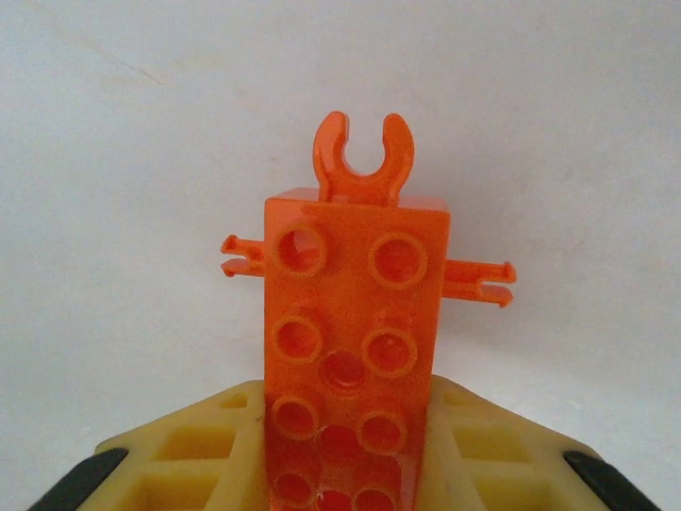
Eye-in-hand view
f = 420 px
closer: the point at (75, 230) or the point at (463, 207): the point at (463, 207)
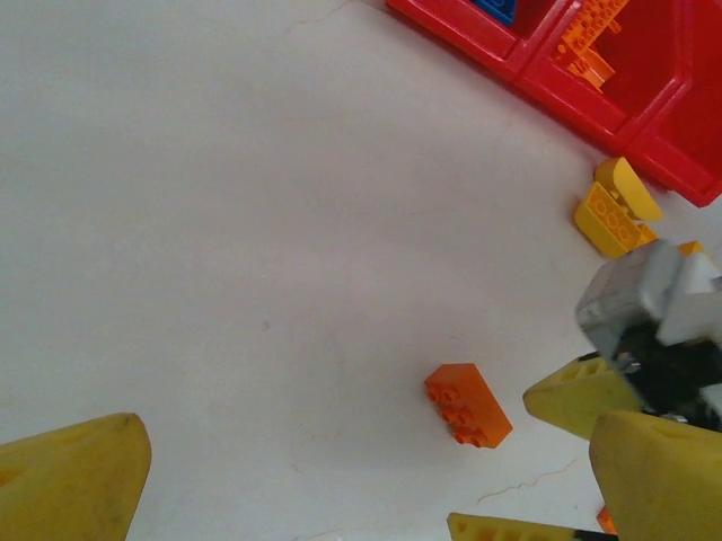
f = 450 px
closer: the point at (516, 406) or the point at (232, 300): the point at (232, 300)
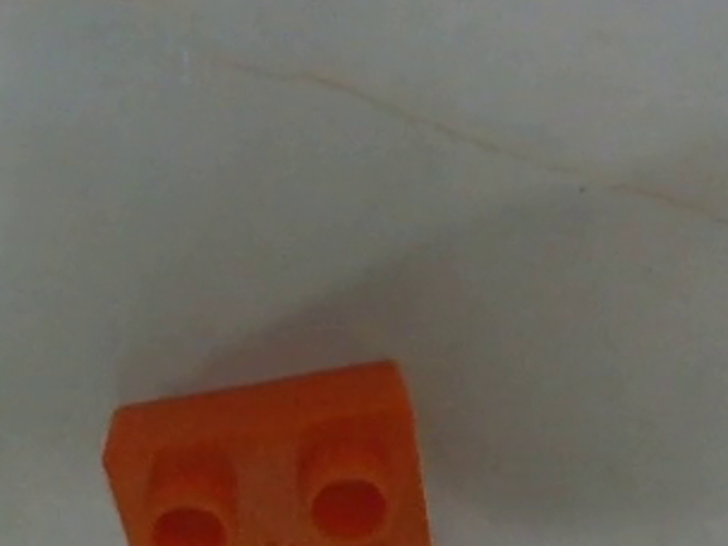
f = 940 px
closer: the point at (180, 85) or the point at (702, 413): the point at (180, 85)
